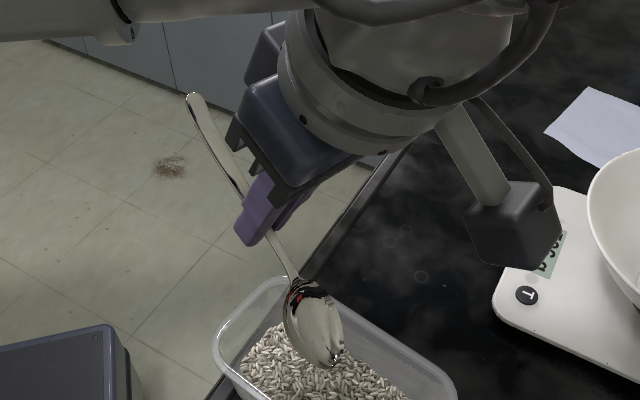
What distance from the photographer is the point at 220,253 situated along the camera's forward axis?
57.36 inches

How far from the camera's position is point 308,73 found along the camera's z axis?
0.620 feet

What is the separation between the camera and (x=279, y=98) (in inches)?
8.42

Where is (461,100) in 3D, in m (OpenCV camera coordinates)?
(0.041, -0.029, 0.168)

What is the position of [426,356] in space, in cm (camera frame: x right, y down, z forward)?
(8.4, 12.3, 45.6)

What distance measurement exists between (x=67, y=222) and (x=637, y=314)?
140.3cm

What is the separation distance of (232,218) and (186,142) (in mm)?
343

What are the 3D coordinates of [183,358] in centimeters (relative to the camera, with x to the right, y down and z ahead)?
(-29.7, 34.5, 126.4)

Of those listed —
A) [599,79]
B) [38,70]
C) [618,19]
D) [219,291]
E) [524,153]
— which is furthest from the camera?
[38,70]

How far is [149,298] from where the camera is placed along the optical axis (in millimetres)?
1367

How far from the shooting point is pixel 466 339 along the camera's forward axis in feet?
1.53

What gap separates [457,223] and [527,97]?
0.22 m

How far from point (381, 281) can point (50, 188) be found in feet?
4.48

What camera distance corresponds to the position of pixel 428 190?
57.7 cm

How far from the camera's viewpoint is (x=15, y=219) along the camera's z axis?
1.53 meters

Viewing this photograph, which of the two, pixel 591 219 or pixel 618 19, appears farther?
pixel 618 19

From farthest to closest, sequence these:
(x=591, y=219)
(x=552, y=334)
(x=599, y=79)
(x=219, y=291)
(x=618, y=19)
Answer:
(x=219, y=291) > (x=618, y=19) > (x=599, y=79) > (x=552, y=334) > (x=591, y=219)

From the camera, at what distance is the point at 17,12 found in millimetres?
128

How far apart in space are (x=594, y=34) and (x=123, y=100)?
149.0cm

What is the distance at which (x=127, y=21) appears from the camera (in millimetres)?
150

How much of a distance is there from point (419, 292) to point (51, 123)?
5.313 ft

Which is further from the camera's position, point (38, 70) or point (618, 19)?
point (38, 70)

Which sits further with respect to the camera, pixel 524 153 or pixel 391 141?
pixel 391 141
